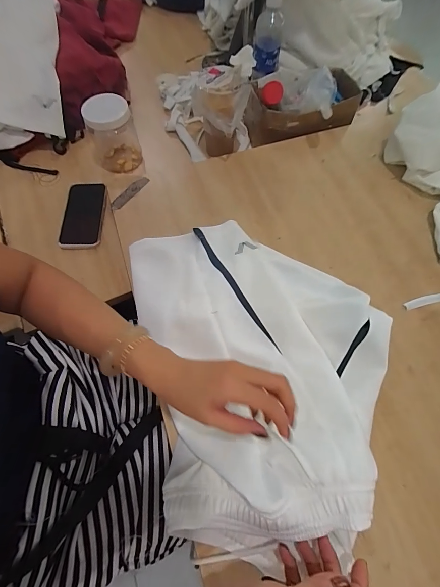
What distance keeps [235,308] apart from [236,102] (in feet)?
1.363

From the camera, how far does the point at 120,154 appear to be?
2.204ft

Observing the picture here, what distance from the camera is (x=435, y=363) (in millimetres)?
434

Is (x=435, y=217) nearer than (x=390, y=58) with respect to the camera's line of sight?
Yes

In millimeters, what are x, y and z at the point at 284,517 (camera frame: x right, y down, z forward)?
(68, 234, 298)

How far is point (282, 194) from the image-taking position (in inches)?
22.28

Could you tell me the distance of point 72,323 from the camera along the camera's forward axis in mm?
326

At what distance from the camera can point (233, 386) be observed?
0.269 m

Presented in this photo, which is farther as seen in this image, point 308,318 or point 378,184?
point 378,184

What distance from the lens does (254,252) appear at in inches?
19.66

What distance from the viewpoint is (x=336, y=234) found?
548mm

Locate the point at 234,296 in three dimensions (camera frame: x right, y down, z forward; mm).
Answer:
(24, 5, 460)

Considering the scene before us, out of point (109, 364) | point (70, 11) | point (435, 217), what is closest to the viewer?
point (109, 364)

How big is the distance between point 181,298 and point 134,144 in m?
0.446

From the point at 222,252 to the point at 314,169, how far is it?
0.954ft

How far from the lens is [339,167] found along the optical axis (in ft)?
2.032

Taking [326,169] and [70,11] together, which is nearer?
[326,169]

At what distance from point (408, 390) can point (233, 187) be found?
46.2cm

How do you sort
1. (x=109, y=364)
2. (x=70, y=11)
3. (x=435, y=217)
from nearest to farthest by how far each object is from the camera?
(x=109, y=364) → (x=435, y=217) → (x=70, y=11)

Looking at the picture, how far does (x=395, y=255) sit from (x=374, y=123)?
38.6 cm

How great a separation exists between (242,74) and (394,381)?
0.607 m

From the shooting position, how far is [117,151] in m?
0.673

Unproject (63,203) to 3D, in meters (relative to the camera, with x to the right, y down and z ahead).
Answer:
(-0.340, -0.195, 0.619)
